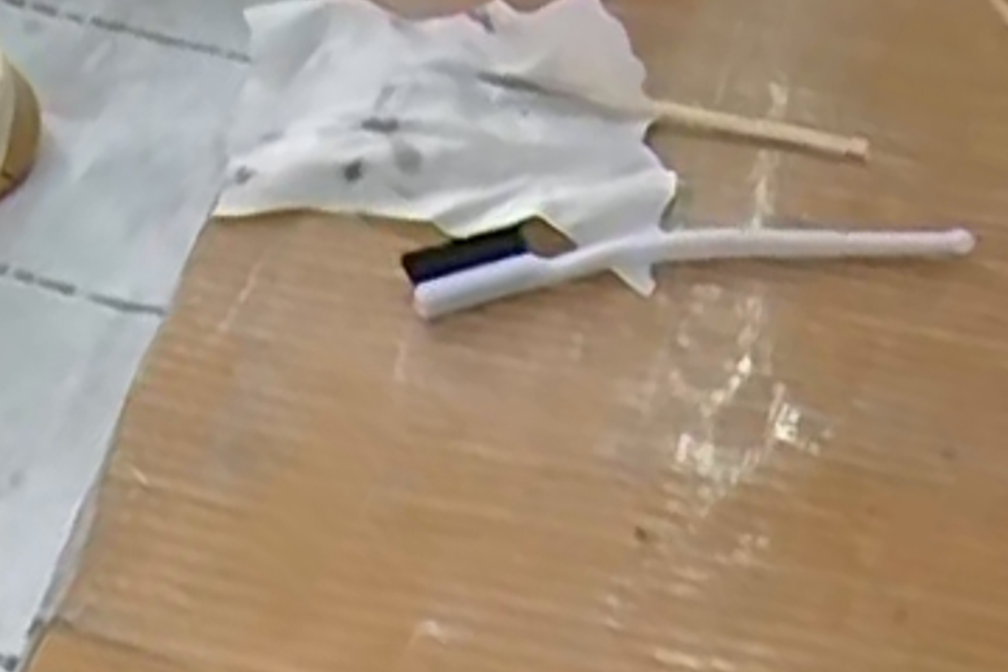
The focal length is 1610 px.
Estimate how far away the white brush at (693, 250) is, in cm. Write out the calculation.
Edges: (414, 297), (969, 232)
True span across the view: about 17.0 cm
Apparent span = sqrt((969 - 414)^2 + (297 - 232)^2) = 559 px
Distance = focal length * true span / apparent span = 1610 * 17.0 / 559 = 49.0 cm
